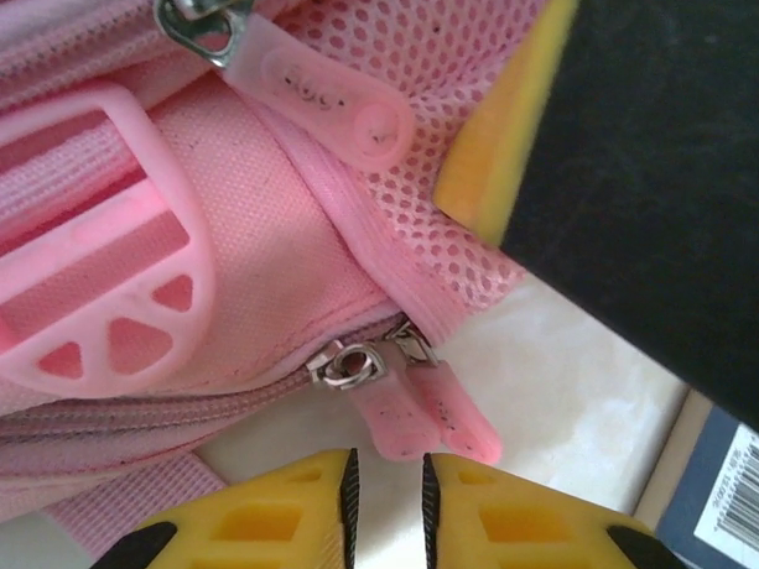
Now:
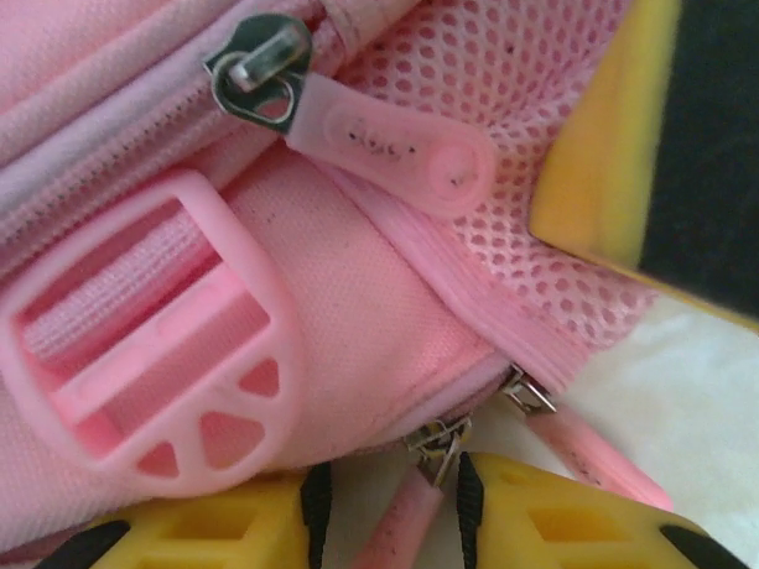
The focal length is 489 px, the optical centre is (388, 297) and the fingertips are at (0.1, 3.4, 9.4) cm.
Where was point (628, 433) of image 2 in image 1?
[473, 380]
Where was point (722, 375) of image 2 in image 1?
[550, 336]
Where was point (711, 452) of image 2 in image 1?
[532, 400]
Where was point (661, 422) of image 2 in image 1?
[498, 372]
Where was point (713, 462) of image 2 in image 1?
[532, 408]
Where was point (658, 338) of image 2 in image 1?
[508, 303]
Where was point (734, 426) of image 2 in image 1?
[552, 379]
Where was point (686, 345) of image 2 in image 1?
[526, 310]
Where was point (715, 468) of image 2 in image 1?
[533, 413]
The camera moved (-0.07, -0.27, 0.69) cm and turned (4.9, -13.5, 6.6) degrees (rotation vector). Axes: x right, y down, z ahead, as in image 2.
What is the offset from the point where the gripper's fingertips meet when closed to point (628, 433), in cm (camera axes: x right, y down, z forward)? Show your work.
Match in image 1: (473, 380)
Lens distortion: small, but there's too little parallax to triangulate reliably
Estimated depth ≈ 9.6 cm
Right of the camera = (x - centre x) * depth / focal length = (628 - 388) * 9.6 / 489 = 4.7 cm
Down from the camera = (y - centre y) * depth / focal length = (433 - 297) * 9.6 / 489 = 2.7 cm
Offset = (right, down, depth) - fingertips = (4.7, 2.7, 9.6) - (0.1, 3.4, 9.4) = (4.6, -0.7, 0.2) cm
Between the fingers? maybe
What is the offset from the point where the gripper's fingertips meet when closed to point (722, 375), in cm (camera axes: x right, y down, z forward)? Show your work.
Match in image 1: (550, 336)
Lens distortion: too large to triangulate
Estimated depth ≈ 9.7 cm
Right of the camera ≈ 6.8 cm
Down from the camera ≈ 1.6 cm
Offset = (right, down, depth) - fingertips = (6.8, 1.6, 9.7) - (0.1, 3.4, 9.4) = (6.7, -1.8, 0.3) cm
Between the fingers? no
